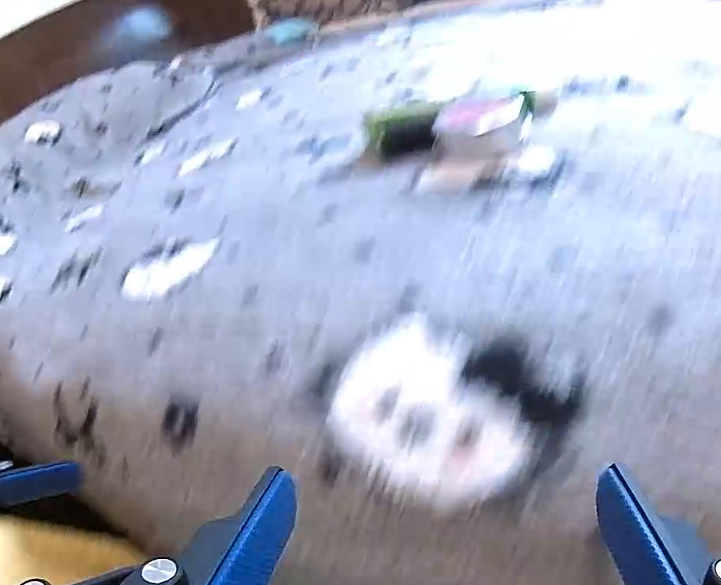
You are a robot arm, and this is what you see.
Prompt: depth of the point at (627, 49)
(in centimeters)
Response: Roughly 48.4 cm

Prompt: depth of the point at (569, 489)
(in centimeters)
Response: Roughly 12.7 cm

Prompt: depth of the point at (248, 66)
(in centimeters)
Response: Roughly 118.9 cm

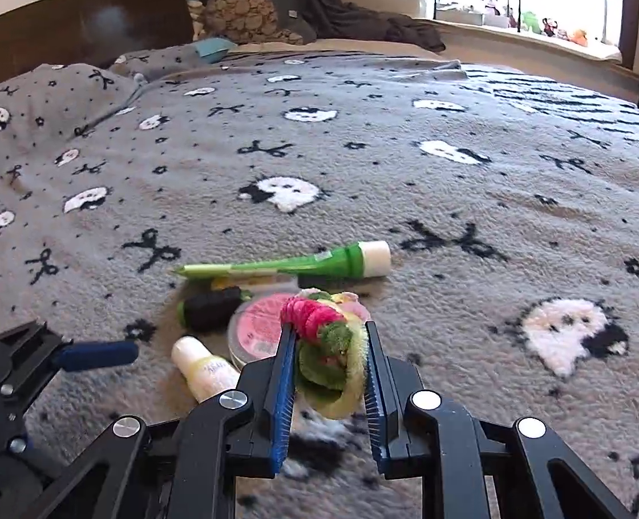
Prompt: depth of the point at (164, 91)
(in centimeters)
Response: Roughly 83.3 cm

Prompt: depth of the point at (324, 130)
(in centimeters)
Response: Roughly 49.8 cm

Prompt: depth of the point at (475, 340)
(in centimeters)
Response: Roughly 21.4 cm

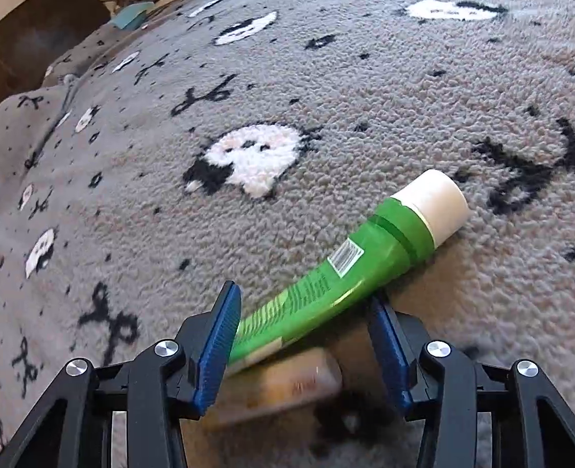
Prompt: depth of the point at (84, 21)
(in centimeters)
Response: Roughly 93.8 cm

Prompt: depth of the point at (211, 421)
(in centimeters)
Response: Roughly 11.1 cm

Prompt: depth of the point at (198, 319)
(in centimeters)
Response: Roughly 9.9 cm

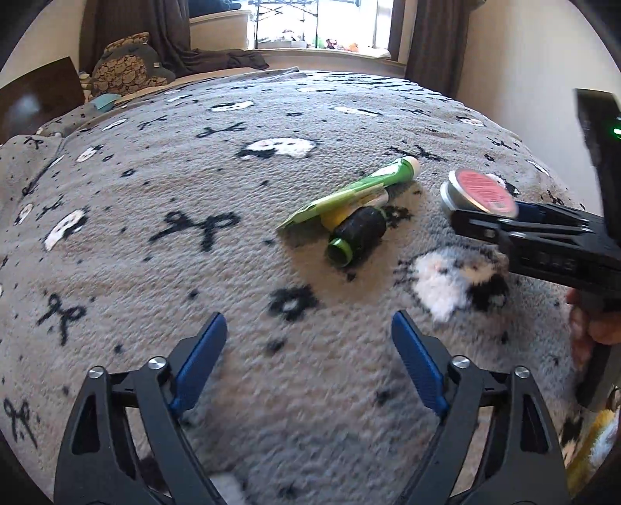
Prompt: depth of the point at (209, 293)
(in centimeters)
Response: Roughly 13.8 cm

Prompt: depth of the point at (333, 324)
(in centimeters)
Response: Roughly 12.8 cm

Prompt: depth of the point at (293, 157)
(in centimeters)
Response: Roughly 25.4 cm

